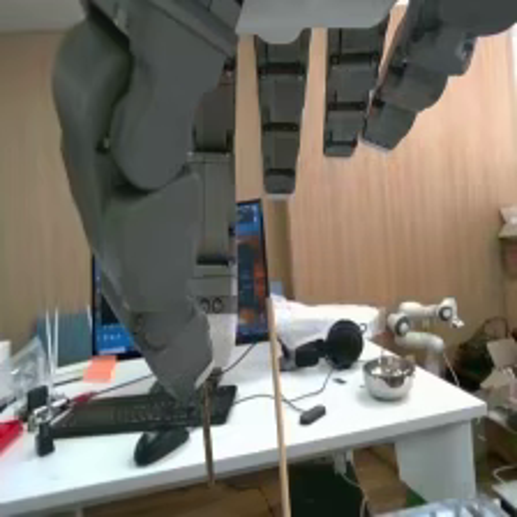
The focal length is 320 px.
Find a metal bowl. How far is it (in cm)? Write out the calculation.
Pixel: (388, 377)
Edges: (365, 378), (411, 378)
Span in pixels = 411 − 365 = 46 px
True span ≈ 9.6 cm
Distance from the camera = focal length × true span / span in pixels = 320 × 9.6 / 46 = 66.8 cm
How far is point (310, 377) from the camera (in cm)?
86.8
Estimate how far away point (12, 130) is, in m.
2.53
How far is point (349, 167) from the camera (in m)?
2.57
